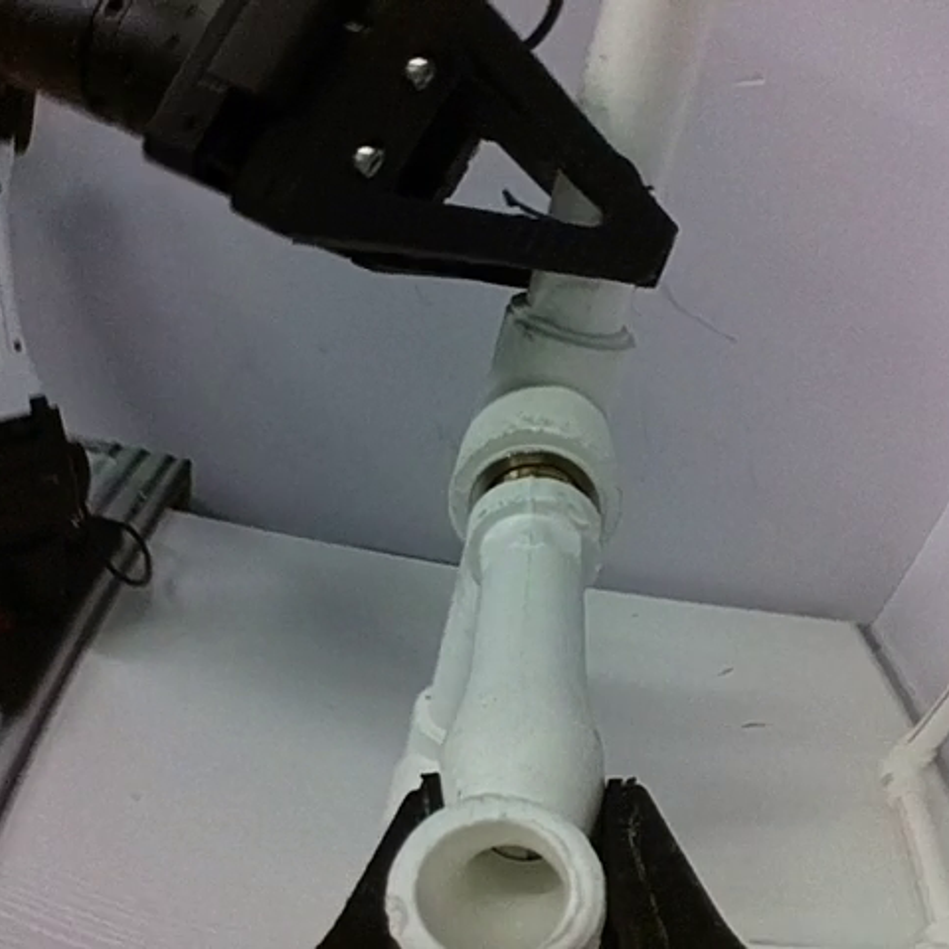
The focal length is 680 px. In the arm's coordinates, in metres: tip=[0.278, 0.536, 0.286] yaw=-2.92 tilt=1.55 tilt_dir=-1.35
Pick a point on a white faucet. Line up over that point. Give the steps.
White faucet: pixel (528, 651)
Going straight down, the gripper lands at: (536, 816)
Error right in the picture ≈ -0.006 m
Error up in the picture ≈ 0.018 m
Picture right, in the arm's axes = (cos(yaw), sin(yaw)) = (cos(-2.92), sin(-2.92)) = (-0.976, -0.220)
Picture up, in the arm's axes = (-sin(yaw), cos(yaw)) = (0.220, -0.976)
Move = error right × picture right + error up × picture up = -0.006 × (-0.976, -0.220) + 0.018 × (0.220, -0.976) = (0.010, -0.016) m
New position = tip + move = (0.278, 0.536) + (0.010, -0.016) = (0.288, 0.520) m
Distance to move = √(0.010² + (-0.016)²) = 0.019 m
Lined up before the move (within 0.02 m)? 0.019 < 0.02, so yes
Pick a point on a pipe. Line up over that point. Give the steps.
Pipe: pixel (645, 60)
Going straight down, the gripper lands at: (536, 816)
Error right in the picture ≈ -0.008 m, ignoring height (the point only appears right of the landing spot because of the viewpoint)
Error up in the picture ≈ 0.101 m
Picture right, in the arm's axes = (cos(yaw), sin(yaw)) = (cos(-2.92), sin(-2.92)) = (-0.976, -0.220)
Picture up, in the arm's axes = (-sin(yaw), cos(yaw)) = (0.220, -0.976)
Move = error right × picture right + error up × picture up = -0.008 × (-0.976, -0.220) + 0.101 × (0.220, -0.976) = (0.030, -0.097) m
New position = tip + move = (0.278, 0.536) + (0.030, -0.097) = (0.308, 0.439) m
Distance to move = √(0.030² + (-0.097)²) = 0.102 m
Lined up before the move (within 0.02 m)? 0.102 ≥ 0.02, so no
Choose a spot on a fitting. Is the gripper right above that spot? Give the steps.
Fitting: pixel (536, 426)
Going straight down, the gripper lands at: (536, 816)
Error right in the picture ≈ -0.008 m
Error up in the picture ≈ 0.075 m
Picture right, in the arm's axes = (cos(yaw), sin(yaw)) = (cos(-2.92), sin(-2.92)) = (-0.976, -0.220)
Picture up, in the arm's axes = (-sin(yaw), cos(yaw)) = (0.220, -0.976)
Move = error right × picture right + error up × picture up = -0.008 × (-0.976, -0.220) + 0.075 × (0.220, -0.976) = (0.024, -0.071) m
New position = tip + move = (0.278, 0.536) + (0.024, -0.071) = (0.302, 0.465) m
Distance to move = √(0.024² + (-0.071)²) = 0.075 m
Lined up (within 0.02 m)? 0.075 ≥ 0.02, so no
